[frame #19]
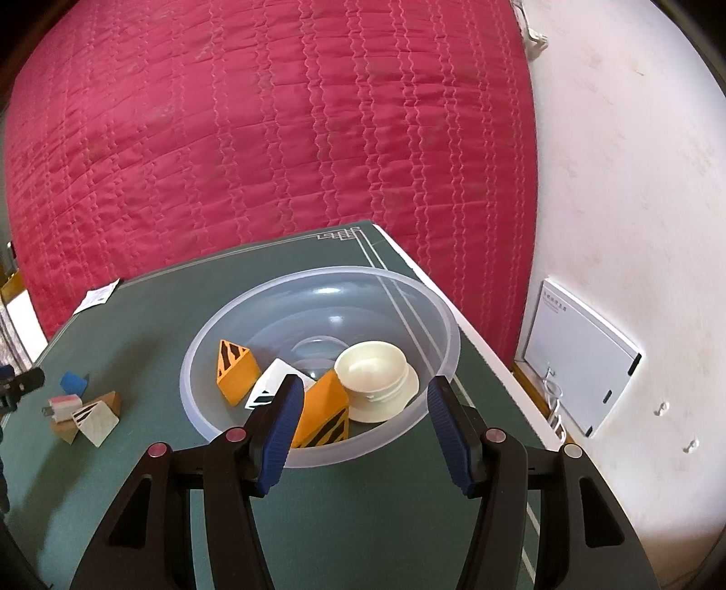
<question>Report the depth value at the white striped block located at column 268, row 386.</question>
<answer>approx. 17.7 cm</answer>
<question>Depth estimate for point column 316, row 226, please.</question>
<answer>approx. 58.1 cm</answer>
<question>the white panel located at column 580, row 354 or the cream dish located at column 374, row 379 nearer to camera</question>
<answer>the cream dish</answer>
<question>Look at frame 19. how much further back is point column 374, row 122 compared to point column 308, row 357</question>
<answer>approx. 25.8 cm</answer>
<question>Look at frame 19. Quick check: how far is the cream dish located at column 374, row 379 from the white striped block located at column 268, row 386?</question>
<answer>approx. 7.2 cm</answer>
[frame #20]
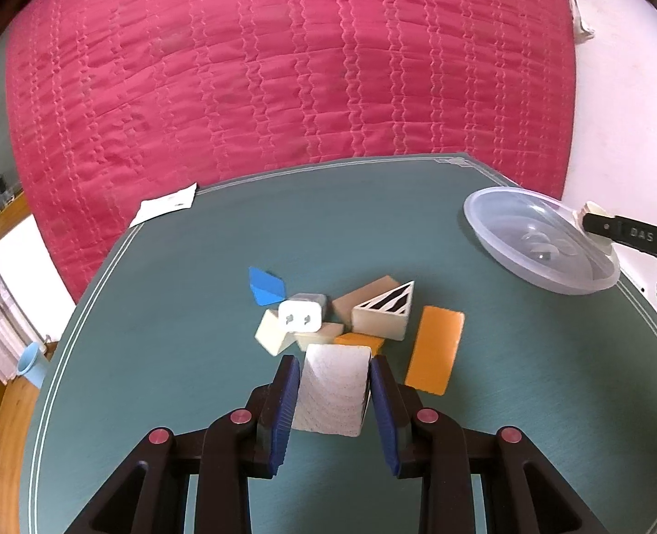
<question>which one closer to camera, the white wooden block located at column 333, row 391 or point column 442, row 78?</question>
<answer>the white wooden block located at column 333, row 391</answer>
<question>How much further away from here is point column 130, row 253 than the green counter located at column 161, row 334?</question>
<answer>approx. 14.5 cm</answer>
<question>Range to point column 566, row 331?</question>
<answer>approx. 18.8 cm</answer>
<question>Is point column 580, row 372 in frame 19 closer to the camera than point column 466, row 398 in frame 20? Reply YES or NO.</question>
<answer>NO</answer>
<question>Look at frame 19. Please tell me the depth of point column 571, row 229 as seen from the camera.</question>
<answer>approx. 57.5 cm</answer>
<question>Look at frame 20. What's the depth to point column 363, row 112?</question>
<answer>approx. 54.9 cm</answer>
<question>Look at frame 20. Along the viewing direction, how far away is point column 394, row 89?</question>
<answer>approx. 52.2 cm</answer>
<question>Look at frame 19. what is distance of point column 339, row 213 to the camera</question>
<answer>approx. 57.8 cm</answer>
